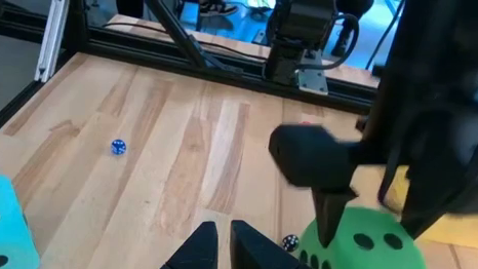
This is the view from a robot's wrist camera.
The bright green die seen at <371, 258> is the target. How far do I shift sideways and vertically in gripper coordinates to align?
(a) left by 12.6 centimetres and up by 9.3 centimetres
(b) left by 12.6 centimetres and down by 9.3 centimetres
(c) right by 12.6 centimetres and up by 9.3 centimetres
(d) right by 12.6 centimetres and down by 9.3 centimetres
d
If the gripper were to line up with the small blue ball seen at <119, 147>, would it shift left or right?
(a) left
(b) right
a
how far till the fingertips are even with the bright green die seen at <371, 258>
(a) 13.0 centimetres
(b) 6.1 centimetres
a
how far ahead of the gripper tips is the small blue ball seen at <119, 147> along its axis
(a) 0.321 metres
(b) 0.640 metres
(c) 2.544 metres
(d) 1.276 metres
a
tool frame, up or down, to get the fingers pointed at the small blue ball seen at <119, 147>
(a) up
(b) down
b
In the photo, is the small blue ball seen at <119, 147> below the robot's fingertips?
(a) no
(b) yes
a
